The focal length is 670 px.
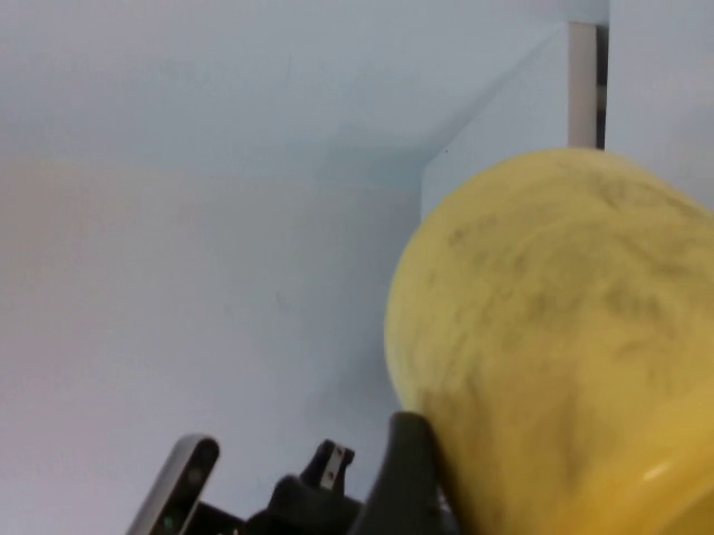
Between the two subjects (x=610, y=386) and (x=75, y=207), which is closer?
(x=610, y=386)

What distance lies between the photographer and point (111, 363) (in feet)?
4.92

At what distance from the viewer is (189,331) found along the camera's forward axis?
4.997 feet

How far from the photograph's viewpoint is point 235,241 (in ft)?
4.98

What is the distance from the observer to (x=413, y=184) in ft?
4.98

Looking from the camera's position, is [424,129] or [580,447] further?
[424,129]

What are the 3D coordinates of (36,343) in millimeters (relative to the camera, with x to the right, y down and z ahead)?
(-689, 134, 1476)

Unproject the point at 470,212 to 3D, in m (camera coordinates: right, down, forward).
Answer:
(0.022, -0.013, 0.127)

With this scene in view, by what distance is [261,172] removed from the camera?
4.777ft

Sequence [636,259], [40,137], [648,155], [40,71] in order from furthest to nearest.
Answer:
[40,137]
[40,71]
[648,155]
[636,259]

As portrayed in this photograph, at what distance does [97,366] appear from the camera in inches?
58.89

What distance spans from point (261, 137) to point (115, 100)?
257 mm

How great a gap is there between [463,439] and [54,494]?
1.60 m

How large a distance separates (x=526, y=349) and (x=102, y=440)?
1.56 metres

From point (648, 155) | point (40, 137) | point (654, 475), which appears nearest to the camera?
point (654, 475)

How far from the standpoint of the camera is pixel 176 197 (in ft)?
4.90

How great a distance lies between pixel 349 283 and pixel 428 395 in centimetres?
145.1

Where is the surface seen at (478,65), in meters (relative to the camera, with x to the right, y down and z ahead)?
(0.163, -0.288, 0.901)

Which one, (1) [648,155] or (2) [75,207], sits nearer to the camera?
(1) [648,155]

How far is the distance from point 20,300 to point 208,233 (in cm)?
42.0

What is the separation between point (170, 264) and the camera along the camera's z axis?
1504 millimetres

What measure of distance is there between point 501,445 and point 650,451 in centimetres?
2.1

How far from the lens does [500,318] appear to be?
103 millimetres
